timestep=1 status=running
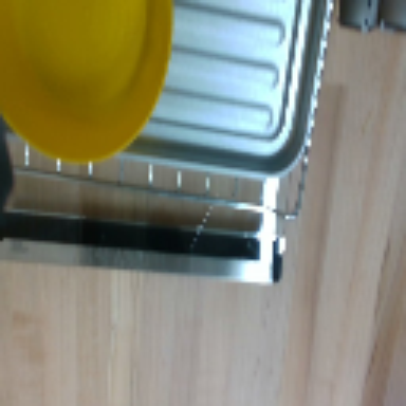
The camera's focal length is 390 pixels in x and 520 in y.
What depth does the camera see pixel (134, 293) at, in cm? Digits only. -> 42
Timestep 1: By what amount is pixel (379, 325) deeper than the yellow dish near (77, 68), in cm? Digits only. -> 17
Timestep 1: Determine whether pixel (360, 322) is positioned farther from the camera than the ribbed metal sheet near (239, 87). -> yep
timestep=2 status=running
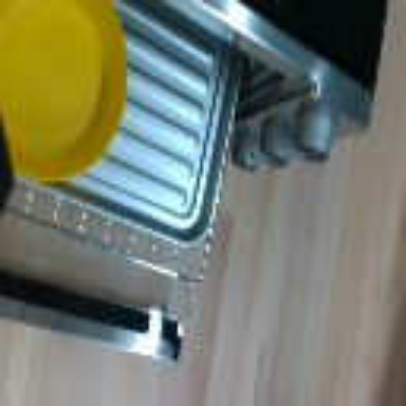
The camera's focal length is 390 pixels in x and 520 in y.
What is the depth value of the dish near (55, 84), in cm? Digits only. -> 35
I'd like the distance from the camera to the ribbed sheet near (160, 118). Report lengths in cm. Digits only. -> 38
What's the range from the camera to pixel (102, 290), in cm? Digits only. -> 45
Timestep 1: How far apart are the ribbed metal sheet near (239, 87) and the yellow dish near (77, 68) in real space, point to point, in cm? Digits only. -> 12
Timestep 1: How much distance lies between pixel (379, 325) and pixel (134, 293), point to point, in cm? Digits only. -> 28
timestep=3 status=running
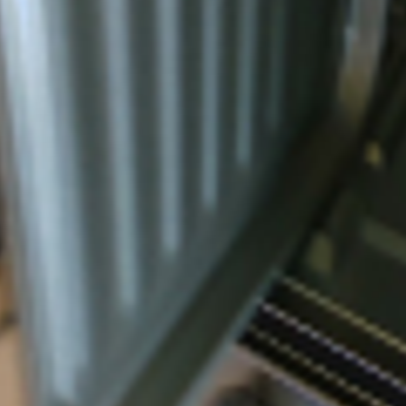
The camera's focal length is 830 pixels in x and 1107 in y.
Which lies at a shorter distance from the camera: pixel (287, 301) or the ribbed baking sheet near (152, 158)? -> ribbed baking sheet near (152, 158)
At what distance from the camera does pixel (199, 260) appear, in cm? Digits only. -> 26
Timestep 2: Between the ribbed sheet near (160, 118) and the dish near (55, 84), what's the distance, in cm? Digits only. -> 10
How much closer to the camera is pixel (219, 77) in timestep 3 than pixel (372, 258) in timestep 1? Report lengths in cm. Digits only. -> 18
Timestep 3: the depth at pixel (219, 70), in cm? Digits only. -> 25
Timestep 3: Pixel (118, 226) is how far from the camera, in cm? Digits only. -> 22
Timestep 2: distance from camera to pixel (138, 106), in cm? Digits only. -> 38
